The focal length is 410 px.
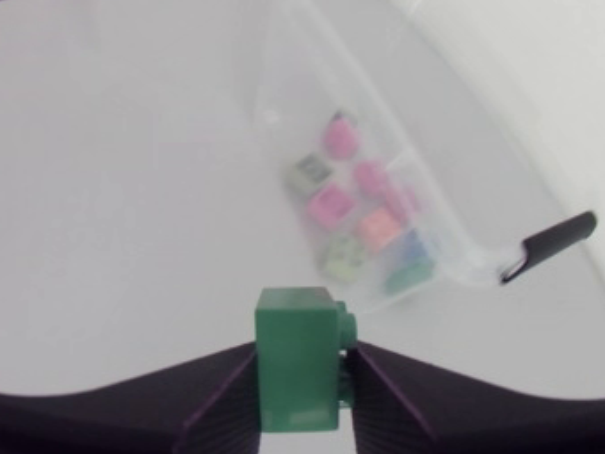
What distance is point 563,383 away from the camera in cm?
37.7

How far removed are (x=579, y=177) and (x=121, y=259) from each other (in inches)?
23.69

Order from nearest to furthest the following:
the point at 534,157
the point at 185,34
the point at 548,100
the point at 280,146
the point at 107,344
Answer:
the point at 107,344 → the point at 534,157 → the point at 280,146 → the point at 185,34 → the point at 548,100

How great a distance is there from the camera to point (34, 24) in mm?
391

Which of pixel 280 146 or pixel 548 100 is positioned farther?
pixel 548 100

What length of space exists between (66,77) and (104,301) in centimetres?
26.0

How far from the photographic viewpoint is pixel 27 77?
1.149ft

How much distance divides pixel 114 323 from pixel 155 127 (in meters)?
0.19

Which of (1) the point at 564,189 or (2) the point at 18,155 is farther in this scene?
(2) the point at 18,155

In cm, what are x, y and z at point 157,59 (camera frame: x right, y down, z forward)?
(-16.7, -19.3, 41.7)

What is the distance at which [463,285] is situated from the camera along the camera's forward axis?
1.293ft

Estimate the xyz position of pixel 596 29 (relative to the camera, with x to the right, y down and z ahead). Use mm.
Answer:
(399, -277, 396)

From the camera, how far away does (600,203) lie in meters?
0.48

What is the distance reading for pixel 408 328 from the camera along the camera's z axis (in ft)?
1.15

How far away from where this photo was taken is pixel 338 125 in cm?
25.2

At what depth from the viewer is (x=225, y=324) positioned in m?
0.30

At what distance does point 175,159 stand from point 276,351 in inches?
12.02
